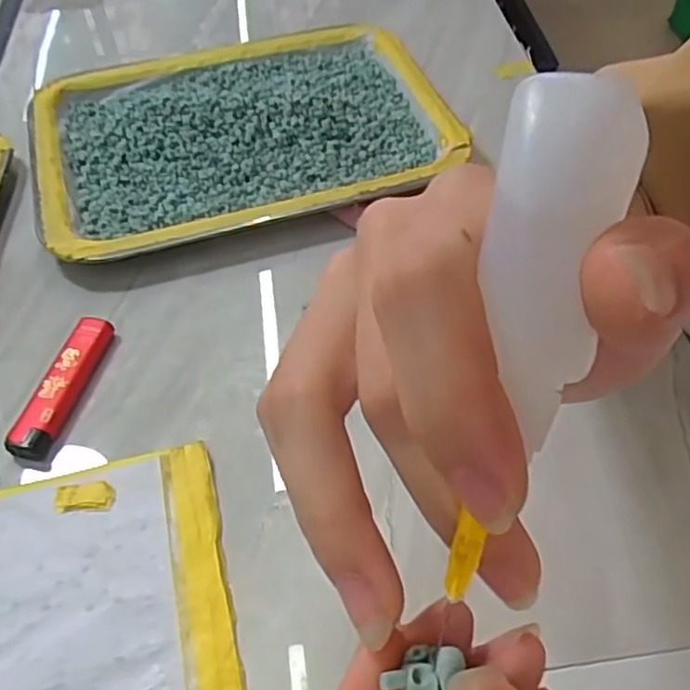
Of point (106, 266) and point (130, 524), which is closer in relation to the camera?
point (130, 524)

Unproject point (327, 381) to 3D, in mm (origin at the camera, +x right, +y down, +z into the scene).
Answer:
(-4, 7, 140)

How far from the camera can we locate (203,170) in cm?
43.3

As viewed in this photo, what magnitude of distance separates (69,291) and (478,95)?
0.322 m

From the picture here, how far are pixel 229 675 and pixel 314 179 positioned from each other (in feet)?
0.917

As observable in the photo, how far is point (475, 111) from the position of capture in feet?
1.651

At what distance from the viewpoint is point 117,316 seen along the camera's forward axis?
379mm

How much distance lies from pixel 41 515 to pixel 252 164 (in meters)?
0.238

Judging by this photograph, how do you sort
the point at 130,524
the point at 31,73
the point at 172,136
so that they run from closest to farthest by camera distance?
the point at 130,524, the point at 172,136, the point at 31,73

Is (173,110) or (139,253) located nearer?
(139,253)

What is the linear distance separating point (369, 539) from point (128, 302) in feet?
0.943

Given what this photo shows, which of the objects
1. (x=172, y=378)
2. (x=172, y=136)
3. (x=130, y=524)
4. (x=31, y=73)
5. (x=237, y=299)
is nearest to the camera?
(x=130, y=524)

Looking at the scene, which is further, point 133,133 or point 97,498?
point 133,133

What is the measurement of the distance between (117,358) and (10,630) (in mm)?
135

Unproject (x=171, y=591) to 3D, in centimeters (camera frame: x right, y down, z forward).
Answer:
(-6.9, 9.8, 28.3)

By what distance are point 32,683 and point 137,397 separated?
129 millimetres

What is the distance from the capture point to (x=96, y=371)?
0.353 meters

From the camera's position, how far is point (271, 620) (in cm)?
27.9

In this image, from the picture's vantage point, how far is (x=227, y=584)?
0.286 metres

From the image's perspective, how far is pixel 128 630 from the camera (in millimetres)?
274

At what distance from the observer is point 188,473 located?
31.6cm

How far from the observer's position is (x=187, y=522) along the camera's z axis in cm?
30.0

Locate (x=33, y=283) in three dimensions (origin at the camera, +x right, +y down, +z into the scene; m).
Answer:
(-0.176, -0.035, 0.395)
